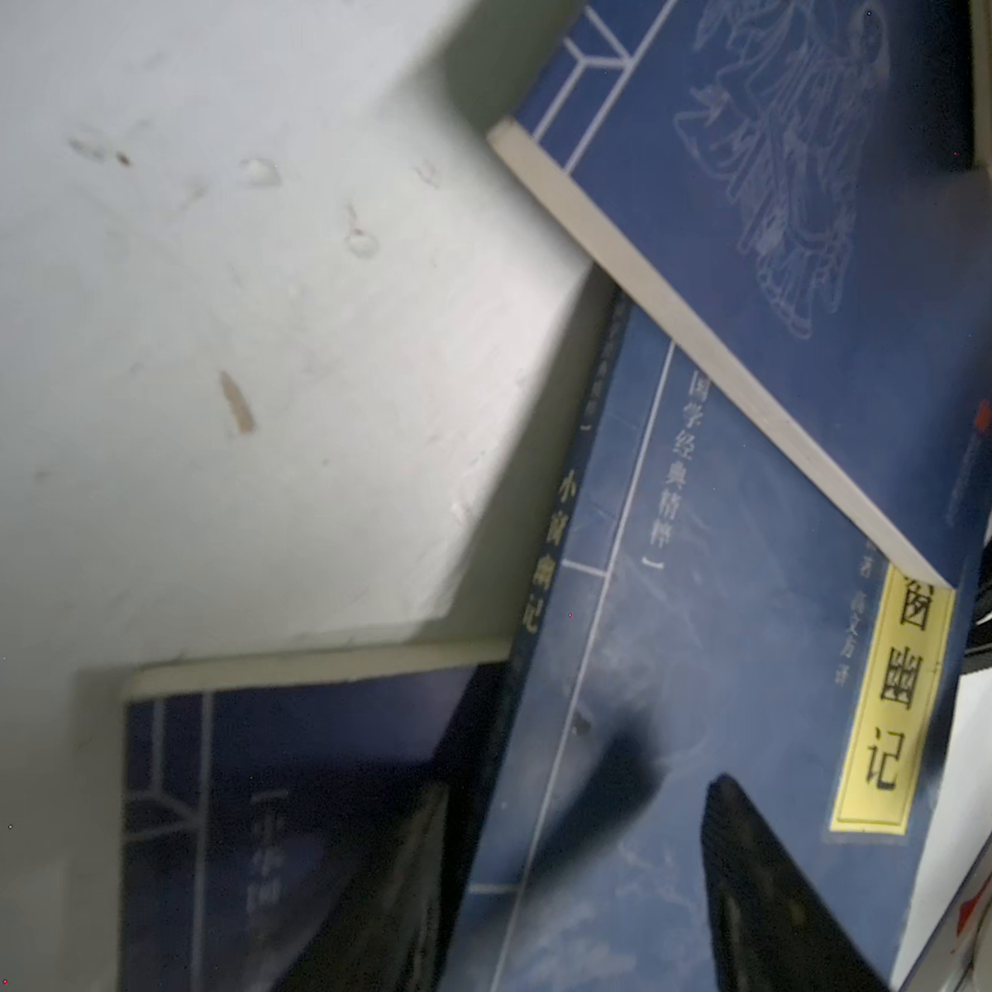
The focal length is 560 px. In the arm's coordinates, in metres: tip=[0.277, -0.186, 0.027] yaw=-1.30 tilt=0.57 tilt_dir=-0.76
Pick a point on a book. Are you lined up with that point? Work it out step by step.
Book: at (741, 142)
Spot straight below the gripper: (576, 799)
Offset right in the picture ~ 0.029 m
Offset up in the picture ~ 0.100 m
Picture right, in the arm's axes = (cos(yaw), sin(yaw)) = (cos(-1.30), sin(-1.30)) = (0.267, -0.964)
Picture up, in the arm's axes = (-sin(yaw), cos(yaw)) = (0.964, 0.267)
Move = offset right * picture right + offset up * picture up = 0.029 * (0.267, -0.964) + 0.100 * (0.964, 0.267) = (0.104, -0.001) m
Target = tip + move = (0.277, -0.186) + (0.104, -0.001) = (0.381, -0.187) m
Distance to move = sqrt(0.104**2 + (-0.001)**2) = 0.104 m
Lined up (within 0.02 m)? 0.104 >= 0.02, so no
